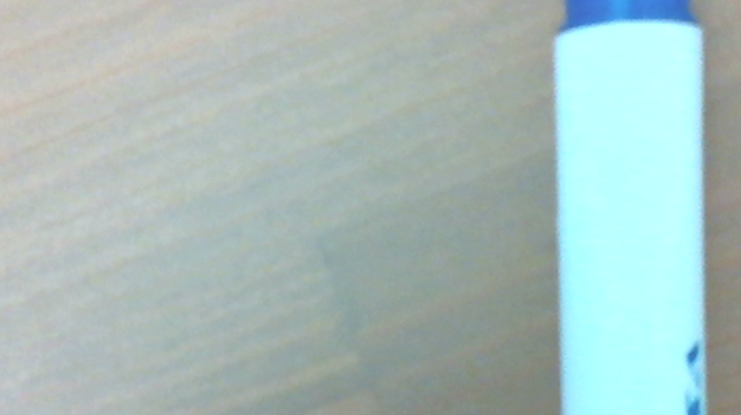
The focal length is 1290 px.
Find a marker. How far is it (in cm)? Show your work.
Pixel: (627, 45)
Endpoints: (564, 392), (704, 389)
Apparent size = √((704 - 564)² + (392 - 389)²) = 140 px
Actual size ≈ 1.4 cm
Depth = focal length · actual size / apparent size = 1290 · 1.4 / 140 = 12.9 cm
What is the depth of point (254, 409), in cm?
14.6
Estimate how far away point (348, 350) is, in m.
0.145
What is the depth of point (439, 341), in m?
0.145
